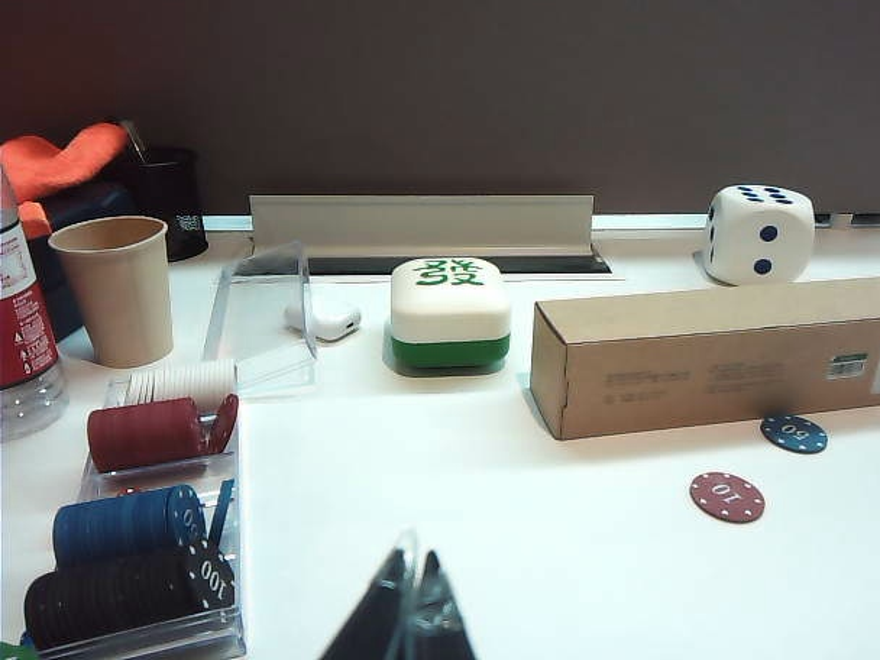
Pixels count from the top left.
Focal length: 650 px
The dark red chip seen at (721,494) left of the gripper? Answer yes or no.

No

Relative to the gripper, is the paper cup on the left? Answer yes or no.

Yes

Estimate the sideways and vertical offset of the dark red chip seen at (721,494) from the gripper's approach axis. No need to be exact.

14 centimeters to the right, 18 centimeters down

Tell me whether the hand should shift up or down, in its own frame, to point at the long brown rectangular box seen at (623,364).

Down

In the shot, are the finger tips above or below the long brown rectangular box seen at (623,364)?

Below

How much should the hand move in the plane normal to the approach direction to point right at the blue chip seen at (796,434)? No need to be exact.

21 centimeters to the right, 19 centimeters down

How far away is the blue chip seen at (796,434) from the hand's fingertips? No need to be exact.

38 centimeters

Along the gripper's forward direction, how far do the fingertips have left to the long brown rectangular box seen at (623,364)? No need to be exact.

26 centimeters

